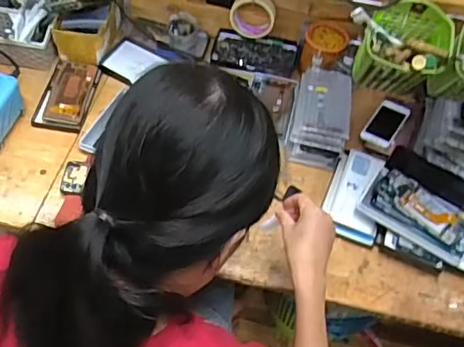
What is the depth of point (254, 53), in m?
1.10
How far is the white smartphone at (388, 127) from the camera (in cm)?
100.3
